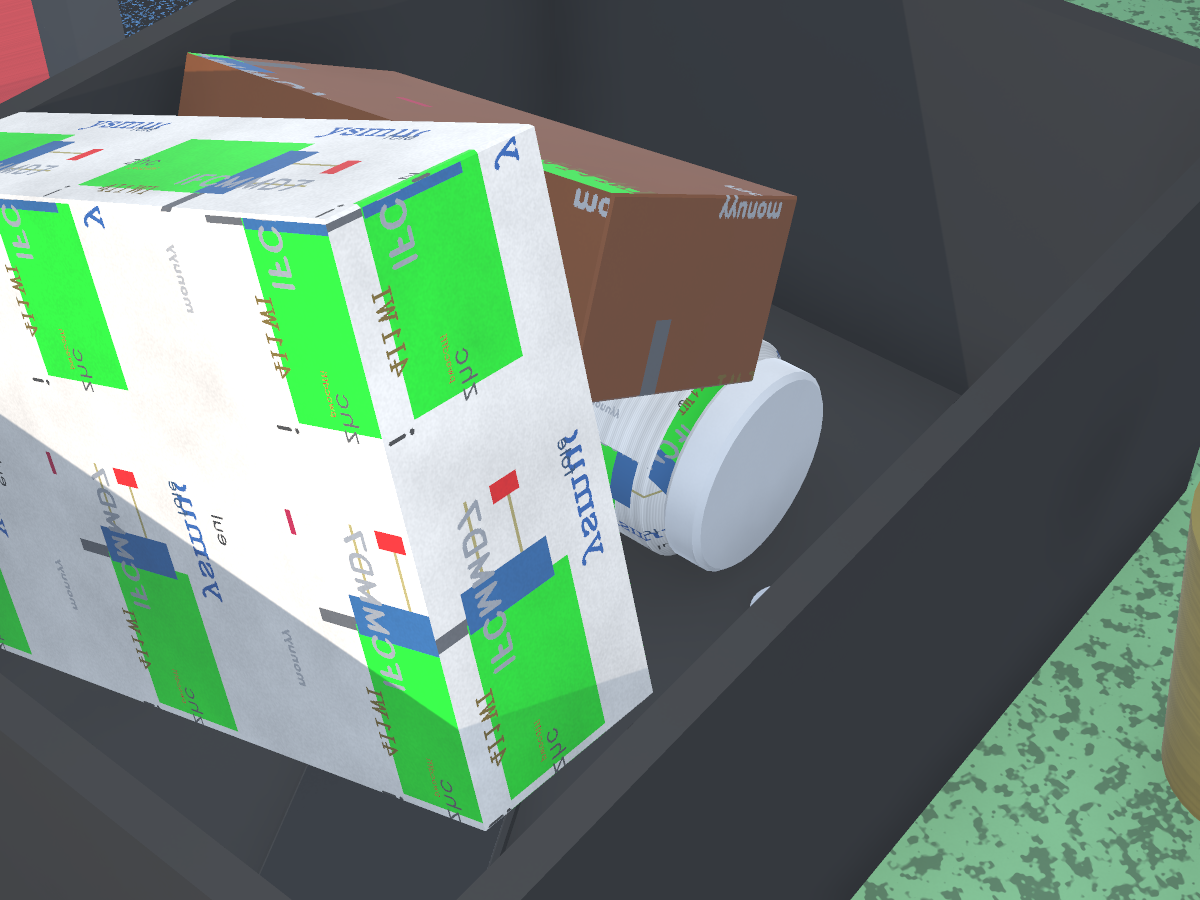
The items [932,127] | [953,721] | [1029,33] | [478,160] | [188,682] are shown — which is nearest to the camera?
[478,160]

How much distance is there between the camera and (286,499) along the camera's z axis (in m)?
0.417

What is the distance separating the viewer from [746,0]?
66.1 cm

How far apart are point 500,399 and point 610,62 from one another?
0.347 meters

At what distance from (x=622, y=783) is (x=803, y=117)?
370 millimetres

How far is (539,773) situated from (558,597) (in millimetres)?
43

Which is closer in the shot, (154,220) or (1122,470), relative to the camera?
(154,220)

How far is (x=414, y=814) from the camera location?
1.801ft

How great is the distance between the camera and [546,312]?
1.364 feet

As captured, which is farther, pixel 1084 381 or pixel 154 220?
pixel 1084 381

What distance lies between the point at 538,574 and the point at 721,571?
21.5 centimetres

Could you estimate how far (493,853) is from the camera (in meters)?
0.539

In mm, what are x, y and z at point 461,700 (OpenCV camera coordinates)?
(-31, 57, 412)

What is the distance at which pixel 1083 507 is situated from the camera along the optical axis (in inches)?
21.85

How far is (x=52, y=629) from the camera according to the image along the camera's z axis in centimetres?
52.9

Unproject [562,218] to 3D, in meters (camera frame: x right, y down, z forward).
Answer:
(-0.010, -0.061, 0.483)

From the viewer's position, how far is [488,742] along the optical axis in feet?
1.379

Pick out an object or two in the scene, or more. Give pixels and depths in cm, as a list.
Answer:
- box (310, 445): 40.1 cm
